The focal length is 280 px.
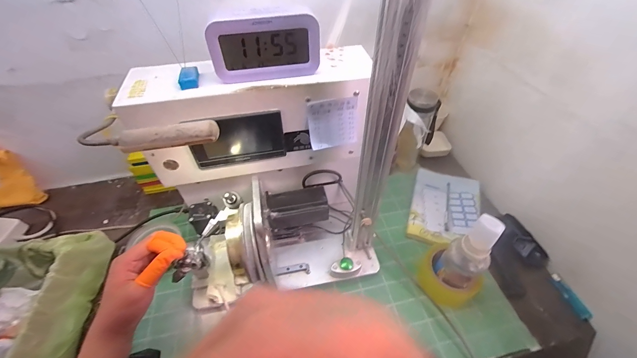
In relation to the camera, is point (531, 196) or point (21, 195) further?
point (21, 195)

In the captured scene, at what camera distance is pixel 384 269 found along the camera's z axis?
1.846ft

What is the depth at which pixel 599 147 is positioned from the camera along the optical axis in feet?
1.442

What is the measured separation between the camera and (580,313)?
490 millimetres

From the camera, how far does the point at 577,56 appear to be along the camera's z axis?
450 millimetres

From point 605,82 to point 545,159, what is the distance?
14.6 centimetres

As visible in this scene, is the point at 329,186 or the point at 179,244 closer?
the point at 179,244

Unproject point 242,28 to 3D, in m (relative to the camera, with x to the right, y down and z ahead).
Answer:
(-0.089, -0.177, 0.330)

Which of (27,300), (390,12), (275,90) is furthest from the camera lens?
(27,300)

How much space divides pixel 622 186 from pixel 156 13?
35.82 inches

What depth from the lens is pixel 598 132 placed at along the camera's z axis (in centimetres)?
43.9

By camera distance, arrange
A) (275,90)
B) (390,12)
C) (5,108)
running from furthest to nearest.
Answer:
(5,108), (275,90), (390,12)

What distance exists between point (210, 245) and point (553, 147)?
664mm

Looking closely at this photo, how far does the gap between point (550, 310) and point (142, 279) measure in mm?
666

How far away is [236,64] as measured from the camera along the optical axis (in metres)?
0.359

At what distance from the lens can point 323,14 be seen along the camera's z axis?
1.848 feet

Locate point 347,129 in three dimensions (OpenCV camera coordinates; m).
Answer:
(0.044, -0.077, 0.436)

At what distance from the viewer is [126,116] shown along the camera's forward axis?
366mm

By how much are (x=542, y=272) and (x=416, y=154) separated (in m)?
0.348

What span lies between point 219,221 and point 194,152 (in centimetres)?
11.2

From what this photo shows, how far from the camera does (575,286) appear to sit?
1.648 feet

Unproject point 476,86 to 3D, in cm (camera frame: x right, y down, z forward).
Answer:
(37.3, -21.9, 66.5)

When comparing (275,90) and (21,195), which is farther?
(21,195)
